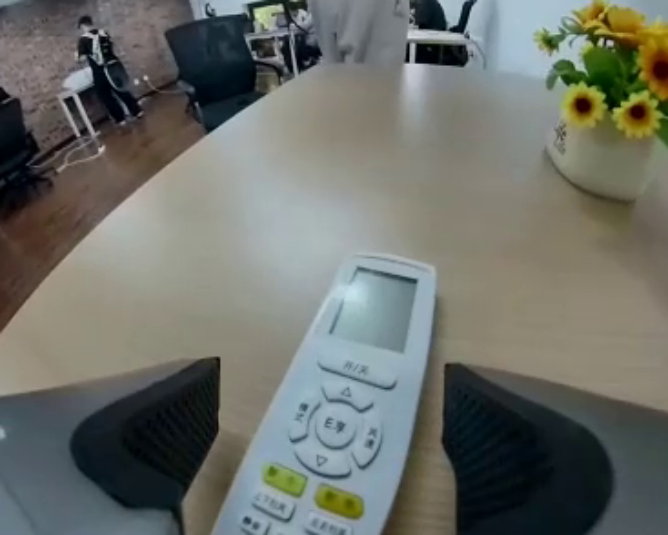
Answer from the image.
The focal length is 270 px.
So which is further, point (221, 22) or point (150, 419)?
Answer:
Point (221, 22).
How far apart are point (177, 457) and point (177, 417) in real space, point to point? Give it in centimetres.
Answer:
About 1.3 centimeters.
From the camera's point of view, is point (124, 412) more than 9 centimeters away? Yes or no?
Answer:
No.
